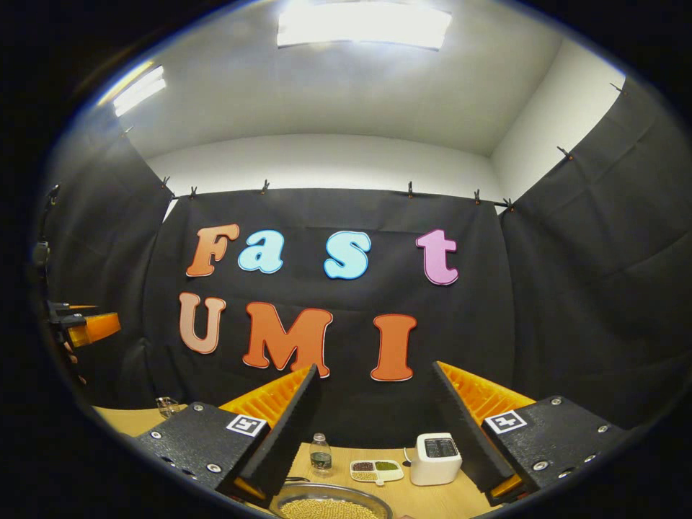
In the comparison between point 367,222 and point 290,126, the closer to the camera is point 367,222.
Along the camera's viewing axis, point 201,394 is 68 centimetres out.
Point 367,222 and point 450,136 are 245 centimetres apart.
